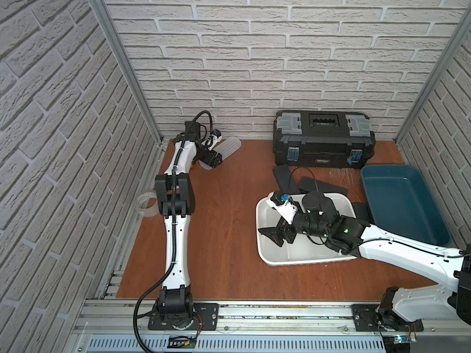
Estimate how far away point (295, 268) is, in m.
0.851
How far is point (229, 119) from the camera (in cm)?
119.3
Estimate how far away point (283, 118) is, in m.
1.074
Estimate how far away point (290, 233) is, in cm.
67.6
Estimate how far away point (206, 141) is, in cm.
104.0
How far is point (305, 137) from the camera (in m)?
0.995
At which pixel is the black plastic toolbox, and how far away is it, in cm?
(302, 138), 99.8 cm
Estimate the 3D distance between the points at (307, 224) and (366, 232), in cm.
14.5
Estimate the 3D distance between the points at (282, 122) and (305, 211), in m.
0.554
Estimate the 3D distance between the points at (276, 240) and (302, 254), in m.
0.256
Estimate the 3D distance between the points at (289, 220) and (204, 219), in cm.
43.1
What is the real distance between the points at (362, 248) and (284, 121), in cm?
64.2
